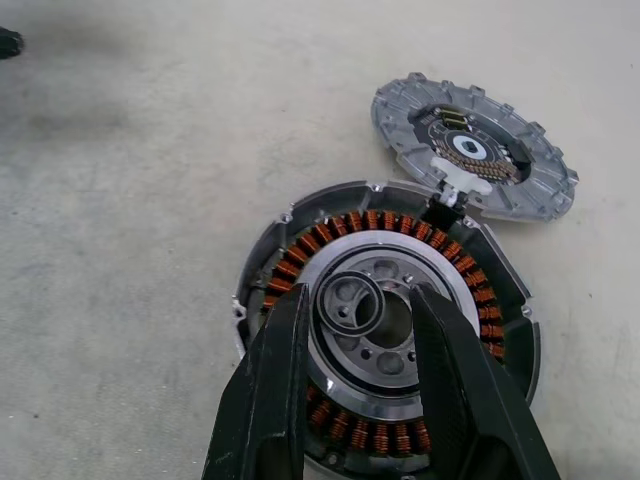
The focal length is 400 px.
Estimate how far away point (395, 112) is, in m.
0.145
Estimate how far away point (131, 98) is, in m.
0.158
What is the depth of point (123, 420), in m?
0.101
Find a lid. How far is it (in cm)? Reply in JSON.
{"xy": [425, 119], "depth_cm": 15.3}
